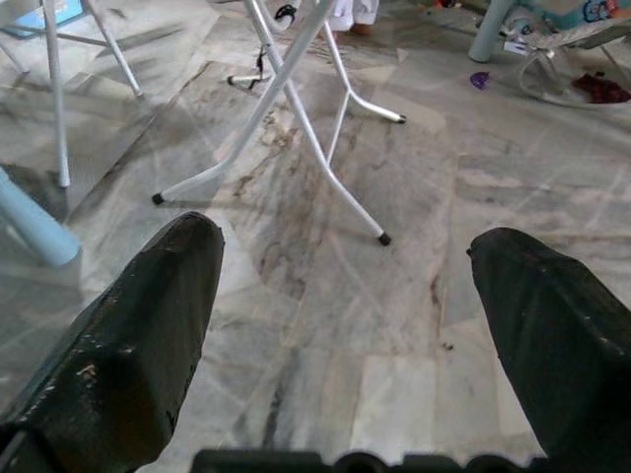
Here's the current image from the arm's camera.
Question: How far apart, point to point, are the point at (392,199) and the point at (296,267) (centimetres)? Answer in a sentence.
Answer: The direct distance between the point at (392,199) and the point at (296,267) works out to 33.4 cm.

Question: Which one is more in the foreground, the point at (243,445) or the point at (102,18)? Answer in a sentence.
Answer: Out of the point at (243,445) and the point at (102,18), closest to the camera is the point at (243,445).

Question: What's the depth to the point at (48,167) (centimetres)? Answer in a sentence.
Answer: The camera sees the point at (48,167) at a depth of 107.3 cm.

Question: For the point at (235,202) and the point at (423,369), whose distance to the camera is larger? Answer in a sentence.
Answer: Comparing how far the point at (235,202) and the point at (423,369) are from the camera, the farther is the point at (235,202).

